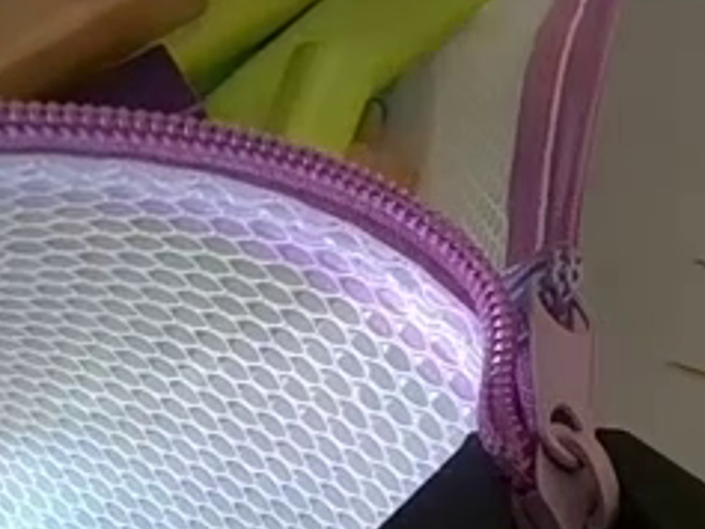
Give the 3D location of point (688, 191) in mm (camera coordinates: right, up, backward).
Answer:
(104, 22, -290)

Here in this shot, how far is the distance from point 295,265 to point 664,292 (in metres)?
0.191

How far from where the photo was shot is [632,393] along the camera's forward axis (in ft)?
0.898

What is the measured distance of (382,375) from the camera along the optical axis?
0.401 feet

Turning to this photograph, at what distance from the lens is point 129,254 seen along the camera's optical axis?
124 mm

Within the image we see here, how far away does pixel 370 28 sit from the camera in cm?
25.4

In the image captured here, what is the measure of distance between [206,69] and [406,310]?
0.514 feet

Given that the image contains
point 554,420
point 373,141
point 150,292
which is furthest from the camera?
point 373,141

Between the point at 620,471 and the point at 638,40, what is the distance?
0.239 meters

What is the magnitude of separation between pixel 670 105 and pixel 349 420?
207 mm

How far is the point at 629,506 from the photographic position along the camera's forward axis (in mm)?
82

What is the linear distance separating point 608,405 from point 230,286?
6.97 inches

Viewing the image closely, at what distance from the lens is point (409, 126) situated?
0.869 feet

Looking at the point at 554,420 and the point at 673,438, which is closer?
the point at 554,420

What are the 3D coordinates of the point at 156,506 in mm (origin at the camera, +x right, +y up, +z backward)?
(-31, -39, -158)

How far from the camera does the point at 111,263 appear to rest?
125 mm

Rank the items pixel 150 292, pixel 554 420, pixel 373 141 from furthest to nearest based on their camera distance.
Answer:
1. pixel 373 141
2. pixel 150 292
3. pixel 554 420

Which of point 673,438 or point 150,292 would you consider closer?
point 150,292

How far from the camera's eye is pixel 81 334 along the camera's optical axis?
0.135 meters

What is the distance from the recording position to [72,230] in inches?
4.80

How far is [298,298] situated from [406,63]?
0.148 meters

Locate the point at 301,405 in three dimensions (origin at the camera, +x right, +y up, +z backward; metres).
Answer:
(-0.007, -0.019, -0.132)
